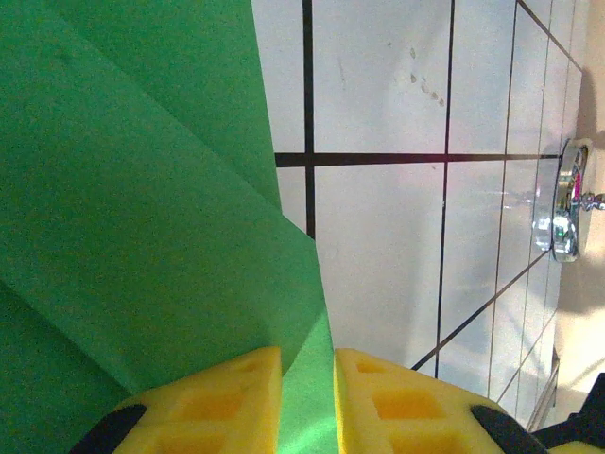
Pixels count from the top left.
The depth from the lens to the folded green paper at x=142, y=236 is 6.7 centimeters.
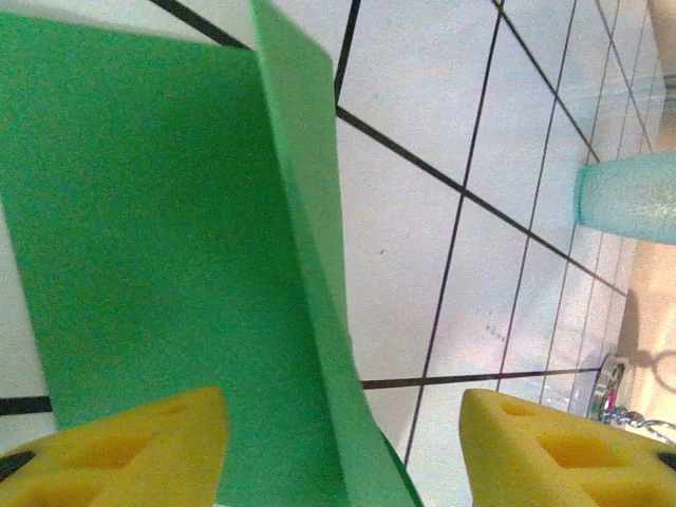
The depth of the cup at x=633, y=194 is 31.4 centimeters.
